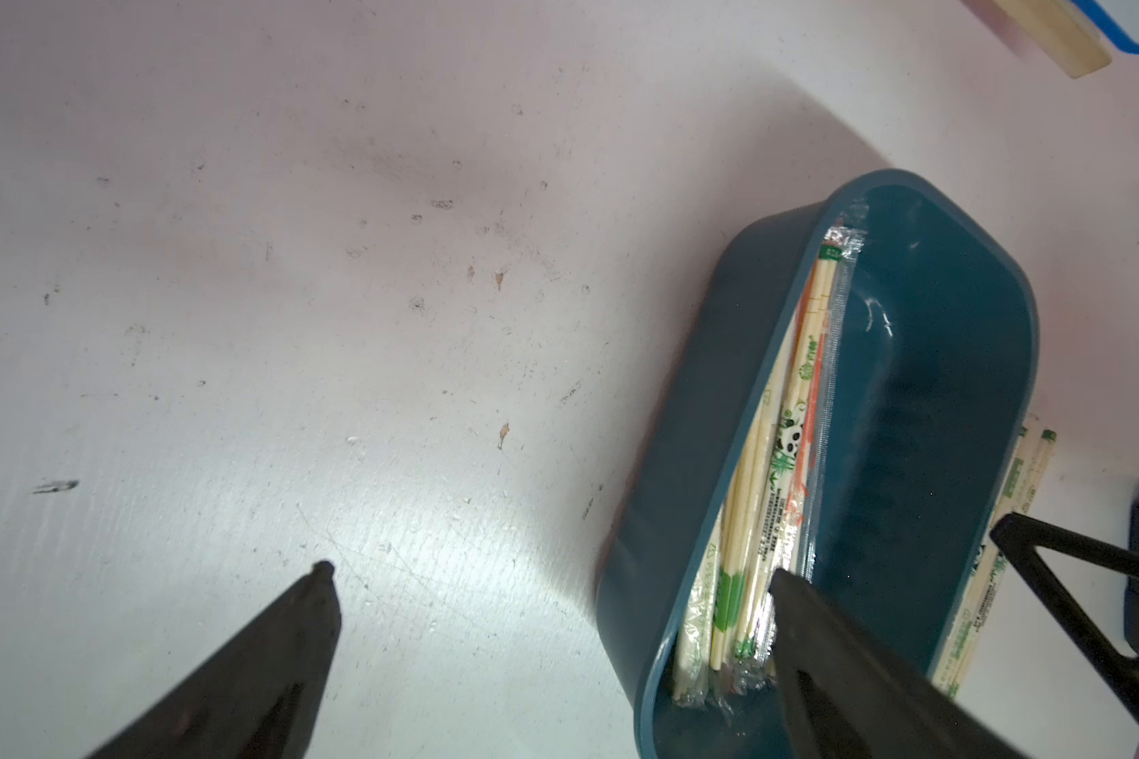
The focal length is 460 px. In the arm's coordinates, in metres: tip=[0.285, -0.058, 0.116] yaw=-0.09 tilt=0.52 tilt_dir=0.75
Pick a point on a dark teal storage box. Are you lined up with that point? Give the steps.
Dark teal storage box: pixel (938, 334)
Spot straight below the gripper: (458, 450)
Error right in the picture ≈ 0.257 m
Error up in the picture ≈ 0.040 m
Picture right, in the arm's axes = (cos(yaw), sin(yaw)) = (cos(-0.09), sin(-0.09)) = (0.996, -0.090)
Picture up, in the arm's axes = (-sin(yaw), cos(yaw)) = (0.090, 0.996)
Move = error right × picture right + error up × picture up = 0.257 × (0.996, -0.090) + 0.040 × (0.090, 0.996) = (0.260, 0.017) m
Goal = tip + move = (0.285, -0.058) + (0.260, 0.017) = (0.545, -0.041) m
Length of the move = √(0.260² + 0.017²) = 0.261 m
Lined up (within 0.02 m)? 0.261 ≥ 0.02, so no
